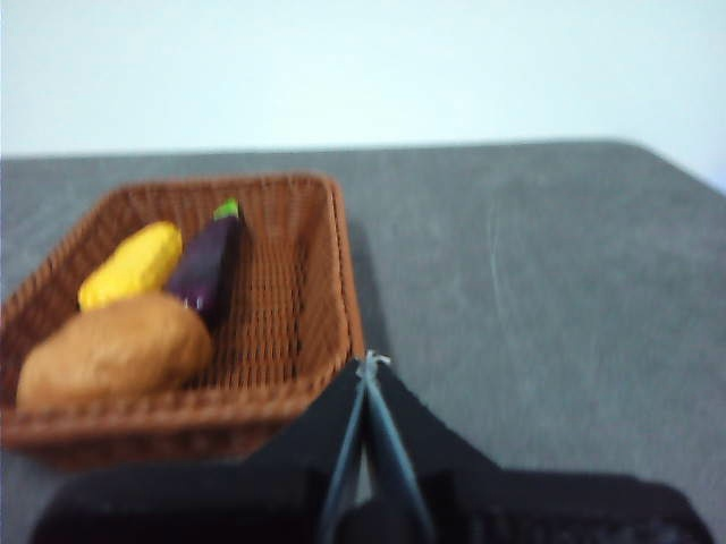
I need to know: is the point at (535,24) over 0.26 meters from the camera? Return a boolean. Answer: True
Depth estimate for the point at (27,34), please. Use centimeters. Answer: About 62.6 centimeters.
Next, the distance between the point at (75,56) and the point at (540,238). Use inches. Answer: About 23.8 inches.
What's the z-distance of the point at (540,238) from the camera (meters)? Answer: About 0.479 meters.
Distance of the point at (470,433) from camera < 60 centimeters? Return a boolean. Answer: True
